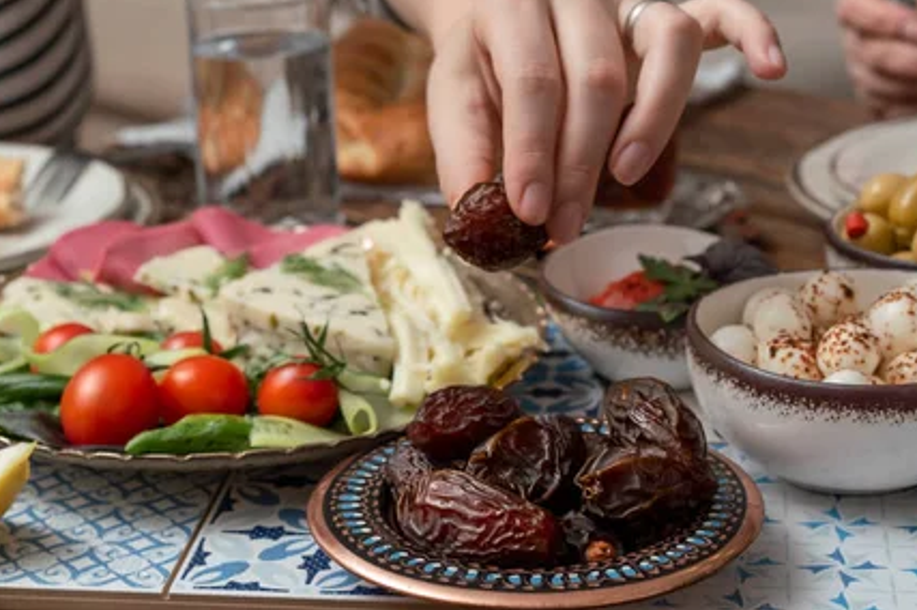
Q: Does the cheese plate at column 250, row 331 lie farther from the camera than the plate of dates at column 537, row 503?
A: yes
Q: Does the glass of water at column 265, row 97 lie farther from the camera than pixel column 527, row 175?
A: yes
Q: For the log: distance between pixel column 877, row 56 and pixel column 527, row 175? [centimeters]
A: I'd say 49.3 cm.
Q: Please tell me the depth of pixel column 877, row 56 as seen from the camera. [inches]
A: 45.6 in, roughly.
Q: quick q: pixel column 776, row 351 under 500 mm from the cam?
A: no
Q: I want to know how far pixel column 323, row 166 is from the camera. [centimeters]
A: I'd say 100.8 cm.
